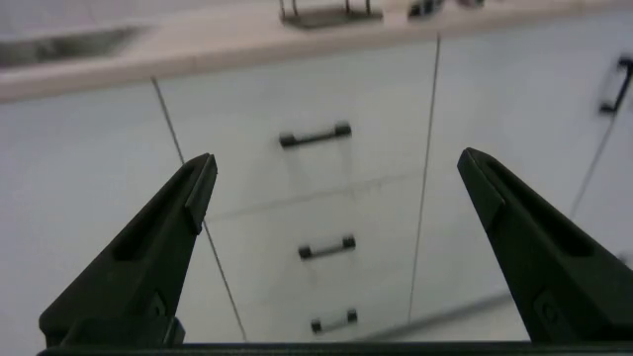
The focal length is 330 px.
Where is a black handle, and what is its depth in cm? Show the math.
Position in the image: (341, 132)
Edges: (280, 142), (350, 128)
Apparent span = √((350 - 280)² + (142 - 128)²) = 71 px
Real span ≈ 10.1 cm
Depth = focal length · real span / apparent span = 330 · 10.1 / 71 = 46.9 cm
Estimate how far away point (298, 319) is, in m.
0.676
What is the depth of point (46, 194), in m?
0.424
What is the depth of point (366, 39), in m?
0.420
